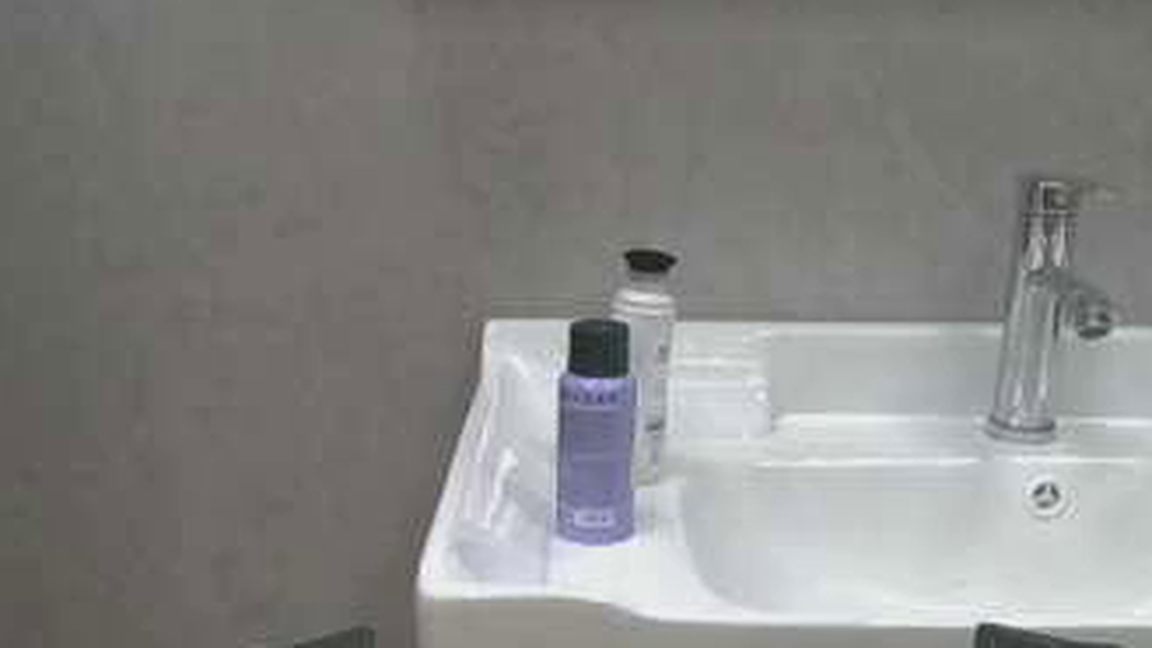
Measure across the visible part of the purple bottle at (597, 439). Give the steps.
Physical span ≈ 12.7 cm
Opposite edges: (597, 320), (597, 544)
Apparent span = 544 − 320 = 224 px
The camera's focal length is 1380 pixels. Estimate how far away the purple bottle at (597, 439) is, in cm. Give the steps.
Distance = focal length × physical span ÷ apparent span = 1380 × 12.7 ÷ 224 = 78.2 cm
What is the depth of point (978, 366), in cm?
103.8
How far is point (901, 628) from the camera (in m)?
0.600
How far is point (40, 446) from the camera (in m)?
1.066
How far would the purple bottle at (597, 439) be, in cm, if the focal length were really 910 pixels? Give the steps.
Distance = focal length × physical span ÷ apparent span = 910 × 12.7 ÷ 224 = 51.6 cm
